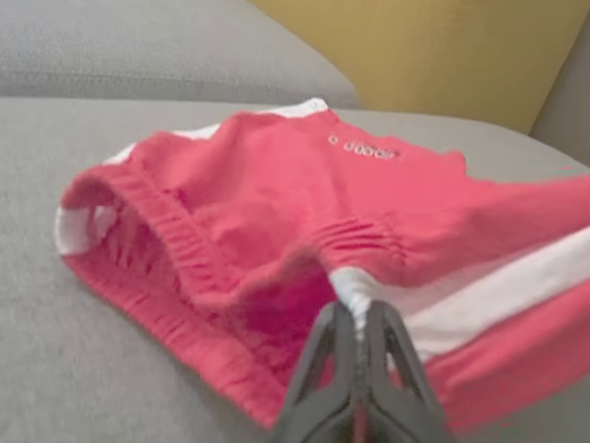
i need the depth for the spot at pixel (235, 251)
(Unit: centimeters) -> 20.8 centimeters
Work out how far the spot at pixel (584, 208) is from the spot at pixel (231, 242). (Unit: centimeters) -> 12.3 centimeters
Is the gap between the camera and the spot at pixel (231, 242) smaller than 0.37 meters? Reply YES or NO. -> YES
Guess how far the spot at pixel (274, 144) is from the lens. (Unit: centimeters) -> 33.8 centimeters
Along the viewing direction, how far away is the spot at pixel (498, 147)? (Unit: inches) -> 22.3 inches
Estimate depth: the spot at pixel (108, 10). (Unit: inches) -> 25.9 inches
